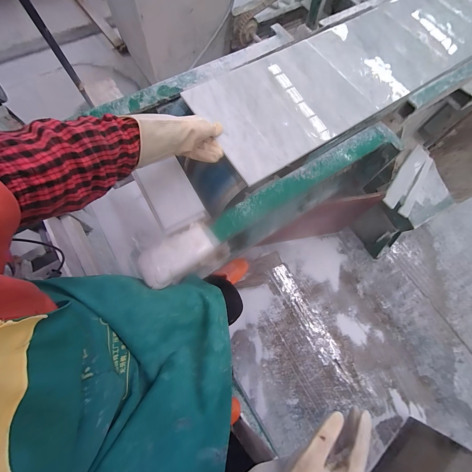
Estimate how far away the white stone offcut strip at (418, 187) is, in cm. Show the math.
Edges: (432, 160), (402, 215)
Physical size: about 26.7 cm
Apparent size = sqrt((432 - 402)^2 + (215 - 160)^2) = 63 px
Focal length: about 220 px
Depth = focal length * physical size / apparent size = 220 * 26.7 / 63 = 93.2 cm
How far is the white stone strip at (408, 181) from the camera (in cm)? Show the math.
Edges: (423, 148), (388, 206)
Physical size: about 28.6 cm
Apparent size = sqrt((423 - 388)^2 + (206 - 148)^2) = 68 px
Depth = focal length * physical size / apparent size = 220 * 28.6 / 68 = 92.5 cm
